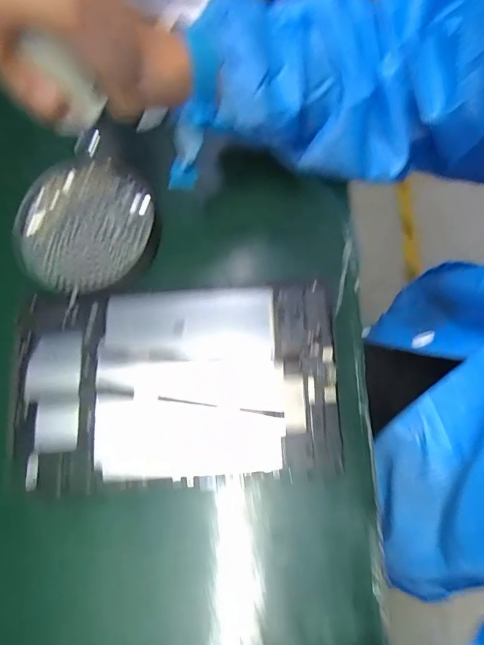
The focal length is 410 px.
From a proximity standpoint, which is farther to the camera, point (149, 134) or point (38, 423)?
point (149, 134)

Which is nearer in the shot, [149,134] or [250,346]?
[250,346]

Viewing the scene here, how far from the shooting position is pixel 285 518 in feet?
0.962

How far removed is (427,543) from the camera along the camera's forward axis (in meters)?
0.317

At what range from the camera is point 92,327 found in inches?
13.26

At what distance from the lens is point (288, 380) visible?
0.307 metres

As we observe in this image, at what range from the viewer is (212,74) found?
11.95 inches

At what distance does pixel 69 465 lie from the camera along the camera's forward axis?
0.299 m

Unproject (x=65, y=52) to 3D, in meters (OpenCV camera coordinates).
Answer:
(-0.093, -0.140, 0.257)

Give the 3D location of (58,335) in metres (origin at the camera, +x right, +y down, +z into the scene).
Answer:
(-0.141, 0.014, 0.335)

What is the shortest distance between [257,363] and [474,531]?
193mm

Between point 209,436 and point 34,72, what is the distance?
238 millimetres

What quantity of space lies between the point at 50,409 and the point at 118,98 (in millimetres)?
218

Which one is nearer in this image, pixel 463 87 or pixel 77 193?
pixel 463 87

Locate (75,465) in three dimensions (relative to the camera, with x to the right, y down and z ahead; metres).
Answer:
(-0.121, 0.107, 0.299)

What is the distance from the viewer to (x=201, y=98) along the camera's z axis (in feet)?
1.031

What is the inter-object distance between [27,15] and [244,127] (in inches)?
5.58

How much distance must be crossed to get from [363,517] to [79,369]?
24.8 centimetres

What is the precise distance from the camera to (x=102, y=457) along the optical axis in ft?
0.988

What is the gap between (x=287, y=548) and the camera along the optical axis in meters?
0.291

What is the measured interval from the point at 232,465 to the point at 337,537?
101 millimetres
